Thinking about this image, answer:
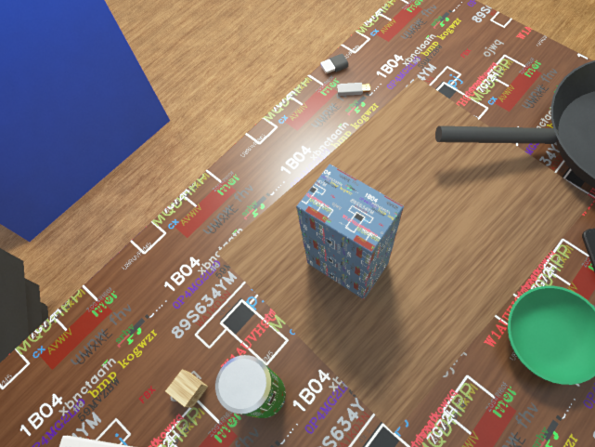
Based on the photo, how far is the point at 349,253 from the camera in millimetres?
482

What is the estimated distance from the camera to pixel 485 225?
2.041 ft

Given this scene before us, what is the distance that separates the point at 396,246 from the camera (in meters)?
0.621

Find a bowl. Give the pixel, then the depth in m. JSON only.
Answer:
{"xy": [558, 335], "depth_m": 0.550}

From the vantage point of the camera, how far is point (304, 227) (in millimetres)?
505

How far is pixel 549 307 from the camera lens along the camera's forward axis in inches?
22.05

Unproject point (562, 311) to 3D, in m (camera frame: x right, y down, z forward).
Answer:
(0.330, 0.110, 0.556)

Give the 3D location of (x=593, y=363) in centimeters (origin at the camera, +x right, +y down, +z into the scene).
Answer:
(34.3, 16.2, 51.4)

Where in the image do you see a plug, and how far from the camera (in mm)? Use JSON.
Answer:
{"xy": [352, 88], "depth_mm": 727}

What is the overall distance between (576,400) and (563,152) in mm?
324

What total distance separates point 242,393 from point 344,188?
22.2 cm

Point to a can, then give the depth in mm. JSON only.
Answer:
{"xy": [250, 387], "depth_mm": 434}

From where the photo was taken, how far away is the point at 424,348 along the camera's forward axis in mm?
562

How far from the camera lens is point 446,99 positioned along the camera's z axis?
28.14 inches

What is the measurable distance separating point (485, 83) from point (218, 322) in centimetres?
54.4

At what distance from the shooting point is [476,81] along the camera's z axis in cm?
72.5
